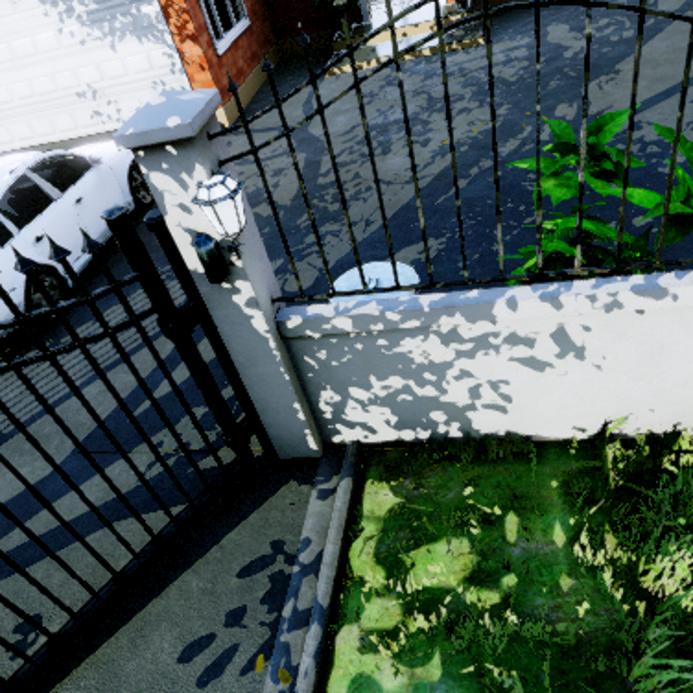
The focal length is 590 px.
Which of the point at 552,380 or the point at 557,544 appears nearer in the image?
the point at 557,544

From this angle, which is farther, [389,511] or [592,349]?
[389,511]

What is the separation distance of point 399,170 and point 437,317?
16.2ft

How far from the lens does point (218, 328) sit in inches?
149

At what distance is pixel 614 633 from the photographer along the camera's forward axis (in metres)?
3.01

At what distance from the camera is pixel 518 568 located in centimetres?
348

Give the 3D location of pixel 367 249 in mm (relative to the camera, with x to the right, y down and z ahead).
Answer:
(237, -1049, 6655)

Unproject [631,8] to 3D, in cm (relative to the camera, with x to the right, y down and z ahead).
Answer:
(114, -134, 248)

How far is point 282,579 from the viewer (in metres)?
3.76

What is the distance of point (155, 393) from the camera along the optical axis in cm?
554

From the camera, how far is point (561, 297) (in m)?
3.34

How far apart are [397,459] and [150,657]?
6.83ft

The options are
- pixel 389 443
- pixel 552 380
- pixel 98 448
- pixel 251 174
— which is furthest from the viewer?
pixel 251 174

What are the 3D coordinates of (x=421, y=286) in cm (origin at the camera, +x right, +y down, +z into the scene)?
(44, -34, 351)

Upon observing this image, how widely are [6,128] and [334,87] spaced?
21.1ft

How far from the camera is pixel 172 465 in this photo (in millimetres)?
4774

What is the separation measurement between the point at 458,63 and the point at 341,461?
28.9ft

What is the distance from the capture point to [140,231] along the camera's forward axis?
27.8 feet

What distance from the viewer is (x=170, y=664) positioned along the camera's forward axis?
3463mm

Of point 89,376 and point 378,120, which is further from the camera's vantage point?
point 378,120

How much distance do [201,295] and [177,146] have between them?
91 centimetres

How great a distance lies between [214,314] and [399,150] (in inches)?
223

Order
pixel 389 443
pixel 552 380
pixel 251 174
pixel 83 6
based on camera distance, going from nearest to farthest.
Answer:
pixel 552 380 → pixel 389 443 → pixel 251 174 → pixel 83 6
